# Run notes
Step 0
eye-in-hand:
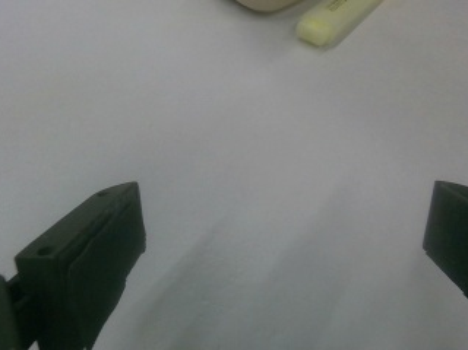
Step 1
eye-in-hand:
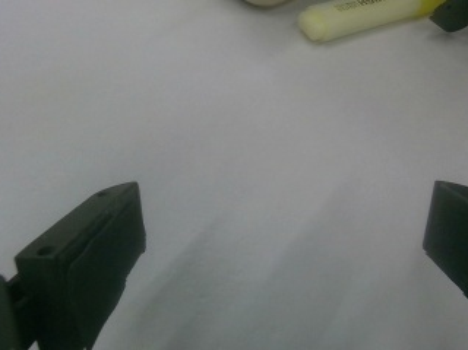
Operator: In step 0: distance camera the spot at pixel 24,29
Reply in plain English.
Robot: Relative to the camera, the spot at pixel 24,29 sits at a depth of 220mm.
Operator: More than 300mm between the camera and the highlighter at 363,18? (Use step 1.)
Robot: no
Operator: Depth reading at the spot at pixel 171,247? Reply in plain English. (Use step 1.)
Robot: The spot at pixel 171,247 is at a depth of 131mm.
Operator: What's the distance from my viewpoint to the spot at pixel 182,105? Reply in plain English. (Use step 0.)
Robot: Judging by eye, the spot at pixel 182,105 is 177mm from the camera.
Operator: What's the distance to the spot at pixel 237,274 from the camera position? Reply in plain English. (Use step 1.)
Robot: From where the picture was taken, the spot at pixel 237,274 is about 124mm away.
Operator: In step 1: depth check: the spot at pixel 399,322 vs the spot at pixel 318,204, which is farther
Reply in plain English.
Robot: Of the pair the spot at pixel 399,322 and the spot at pixel 318,204, the one farther out is the spot at pixel 318,204.
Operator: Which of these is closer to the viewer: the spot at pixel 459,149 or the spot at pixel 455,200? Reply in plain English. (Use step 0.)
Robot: The spot at pixel 459,149 and the spot at pixel 455,200 differ in depth, and the closer of them is the spot at pixel 455,200.
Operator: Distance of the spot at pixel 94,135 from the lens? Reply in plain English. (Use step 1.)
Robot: The range from the camera to the spot at pixel 94,135 is 164mm.
